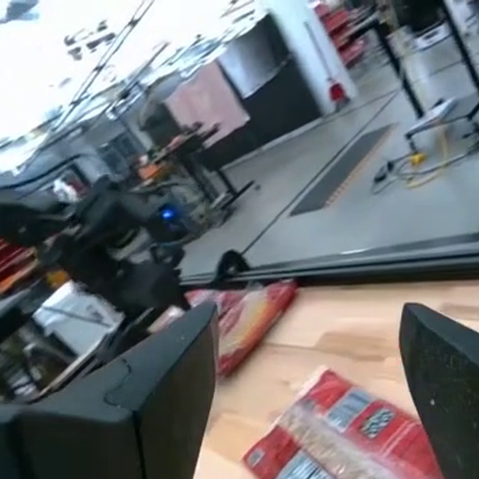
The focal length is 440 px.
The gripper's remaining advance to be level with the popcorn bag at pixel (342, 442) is 15.0 cm.
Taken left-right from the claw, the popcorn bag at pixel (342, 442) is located 4.1 cm to the right.
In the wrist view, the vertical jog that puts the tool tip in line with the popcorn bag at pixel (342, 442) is 18.7 cm down.
